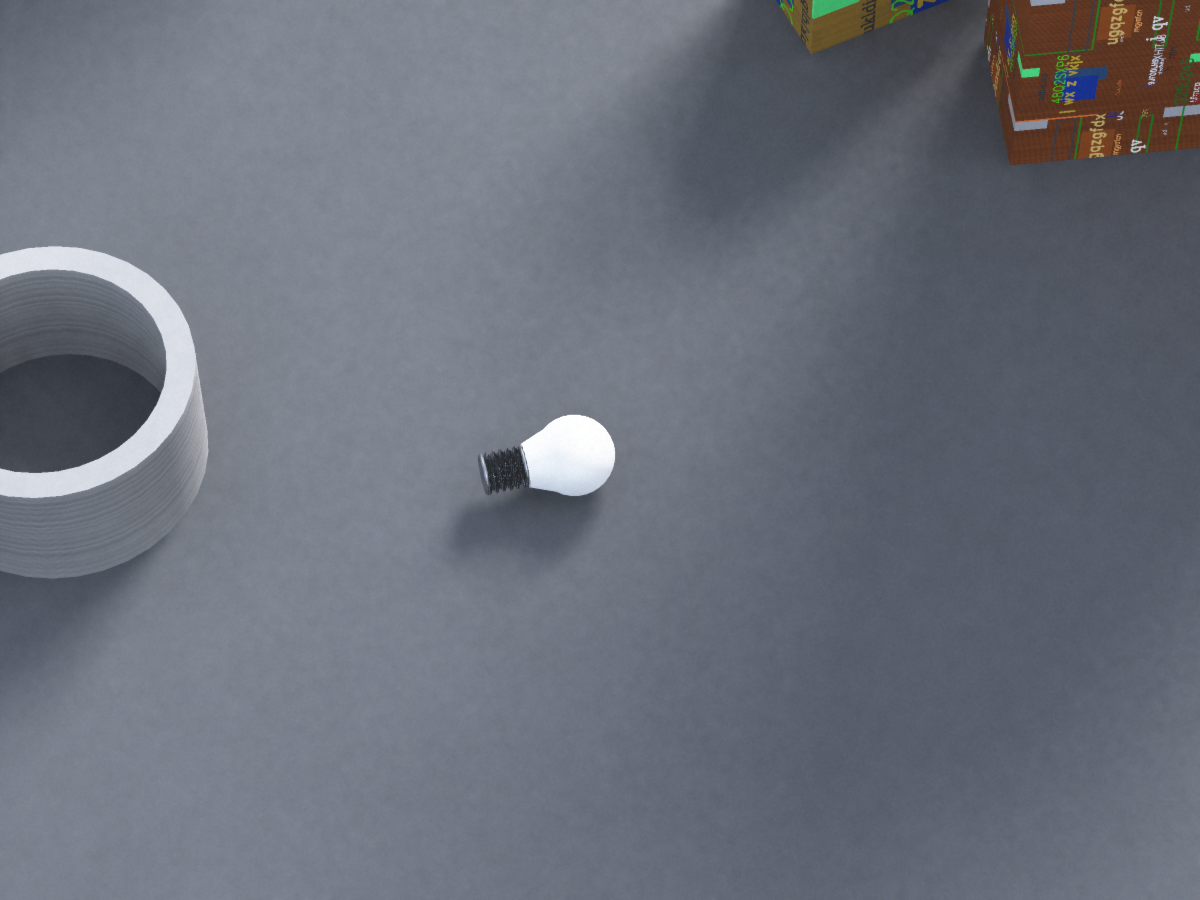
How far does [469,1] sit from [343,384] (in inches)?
6.39

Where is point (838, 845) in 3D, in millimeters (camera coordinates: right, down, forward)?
(72, 119, 1240)

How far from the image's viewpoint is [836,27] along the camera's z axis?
1.395m

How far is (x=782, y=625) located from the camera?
1.281 metres

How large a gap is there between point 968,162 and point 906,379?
0.090 m

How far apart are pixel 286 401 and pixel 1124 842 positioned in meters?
0.305

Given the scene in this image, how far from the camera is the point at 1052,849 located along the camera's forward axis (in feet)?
4.064

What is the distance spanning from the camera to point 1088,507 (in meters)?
1.304

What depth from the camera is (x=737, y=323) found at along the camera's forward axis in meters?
1.342

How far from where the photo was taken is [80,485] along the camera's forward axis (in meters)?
1.253

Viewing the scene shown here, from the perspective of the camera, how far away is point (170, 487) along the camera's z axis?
1283 millimetres

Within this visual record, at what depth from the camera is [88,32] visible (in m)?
1.408

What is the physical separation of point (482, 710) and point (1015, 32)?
285 millimetres

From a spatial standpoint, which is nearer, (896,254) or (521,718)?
(521,718)

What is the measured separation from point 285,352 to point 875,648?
218mm

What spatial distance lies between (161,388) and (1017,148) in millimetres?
295

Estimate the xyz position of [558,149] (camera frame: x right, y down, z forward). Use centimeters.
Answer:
(-1.4, -10.1, 138.0)

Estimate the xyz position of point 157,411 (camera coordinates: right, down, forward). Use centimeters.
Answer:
(-13.6, -1.2, 126.7)

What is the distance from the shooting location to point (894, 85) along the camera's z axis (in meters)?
1.394
